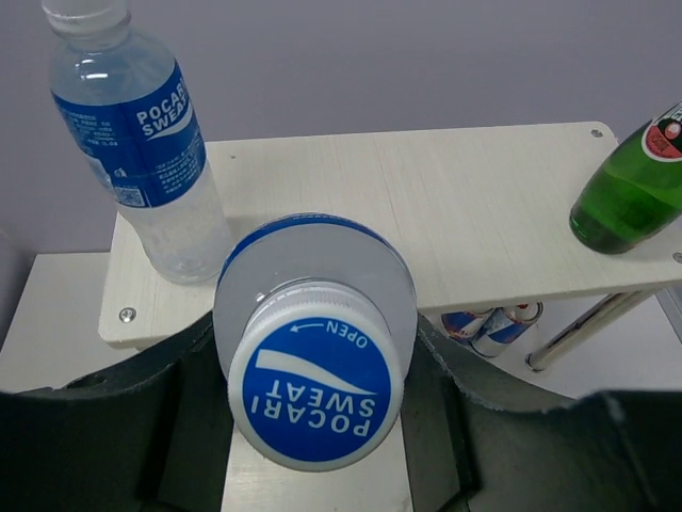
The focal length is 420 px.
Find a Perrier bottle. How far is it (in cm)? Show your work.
Location: (631, 197)
Edge pixels: (614, 152), (673, 220)
Span in the image = sqrt((673 - 614)^2 + (220 - 152)^2) = 90 px
Physical span ≈ 6.7 cm
Depth = focal length * physical span / span in the image = 420 * 6.7 / 90 = 31.3 cm
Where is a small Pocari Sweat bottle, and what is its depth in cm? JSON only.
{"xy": [119, 90], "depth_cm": 18.9}
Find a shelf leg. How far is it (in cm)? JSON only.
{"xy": [616, 304], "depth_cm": 42.8}
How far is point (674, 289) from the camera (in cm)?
77.2
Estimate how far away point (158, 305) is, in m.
0.31
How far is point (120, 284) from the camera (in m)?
0.32
